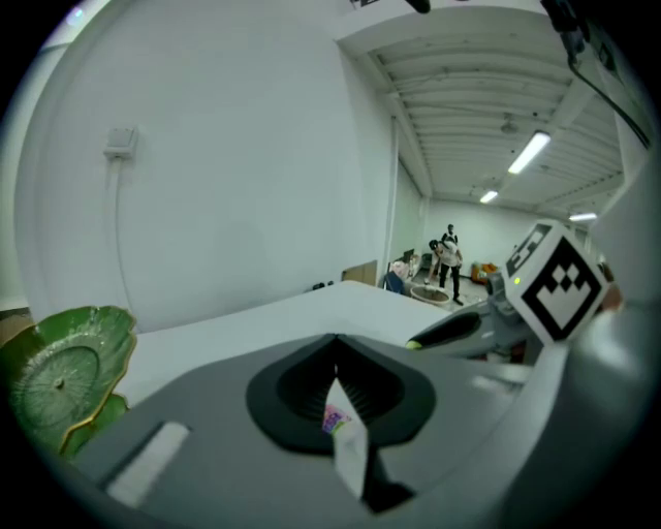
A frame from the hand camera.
Of the spot at [441, 189] and the spot at [343, 310], which is a longer way from the camera? The spot at [441, 189] is farther.
Of the spot at [469, 266] and the spot at [262, 263], which is a longer way from the camera? The spot at [469, 266] is farther.
Of the spot at [337, 143] and the spot at [260, 263], which is a longer way from the camera? The spot at [337, 143] is farther.
What's the z-distance of the spot at [430, 312] from the camera? Estimated at 0.473 meters.
For the log: distance between the spot at [337, 143] and the spot at [260, 263]? About 0.793 meters.
Find the real distance, not the image one, between the spot at [469, 266] and the spot at [430, 312]. 5.454 meters or so.
How much distance lies between the spot at [441, 189] and the spot at [343, 310], point to point? Close to 5.419 meters.
